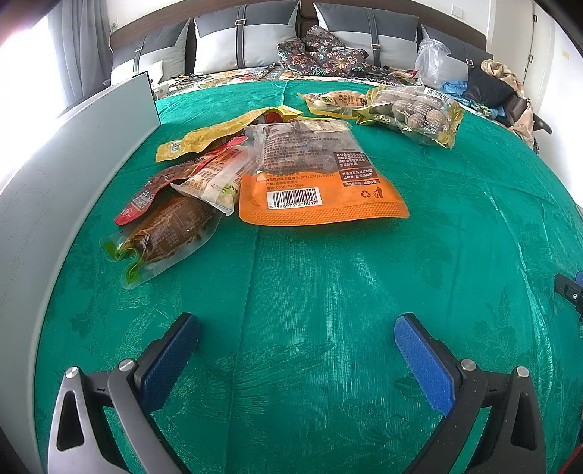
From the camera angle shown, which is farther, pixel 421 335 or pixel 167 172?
pixel 167 172

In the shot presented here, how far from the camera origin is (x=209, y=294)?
117 millimetres

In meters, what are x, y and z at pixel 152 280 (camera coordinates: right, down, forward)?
(-0.086, 0.026, 0.122)

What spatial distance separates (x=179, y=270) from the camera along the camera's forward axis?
0.416ft

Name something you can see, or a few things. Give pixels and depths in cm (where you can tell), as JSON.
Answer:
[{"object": "red pack", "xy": [158, 186], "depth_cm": 12.5}, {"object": "white pack", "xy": [218, 179], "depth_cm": 13.5}, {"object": "orange-edged pouch", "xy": [315, 171], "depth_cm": 14.2}, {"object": "grey upright panel", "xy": [69, 171]}, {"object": "green cloth", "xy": [311, 291], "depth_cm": 11.8}, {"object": "small yellow pack", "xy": [334, 100], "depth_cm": 25.4}]

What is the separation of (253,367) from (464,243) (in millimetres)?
163

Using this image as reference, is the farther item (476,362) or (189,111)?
(189,111)

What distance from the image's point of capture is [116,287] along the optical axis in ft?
0.387

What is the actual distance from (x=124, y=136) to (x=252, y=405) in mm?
308

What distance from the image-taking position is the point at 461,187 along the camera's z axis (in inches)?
7.05

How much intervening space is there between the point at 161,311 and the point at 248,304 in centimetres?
5.2

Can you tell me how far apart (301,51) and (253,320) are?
109.1 centimetres

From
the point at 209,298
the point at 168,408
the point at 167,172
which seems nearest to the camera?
the point at 168,408

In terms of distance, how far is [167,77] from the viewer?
2.799 ft

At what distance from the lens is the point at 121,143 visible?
20.7 cm

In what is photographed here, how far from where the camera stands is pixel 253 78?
70.5cm

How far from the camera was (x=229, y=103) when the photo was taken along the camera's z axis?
315 millimetres

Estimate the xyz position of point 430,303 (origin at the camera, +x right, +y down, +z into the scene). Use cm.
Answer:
(7.9, 3.7, 11.0)
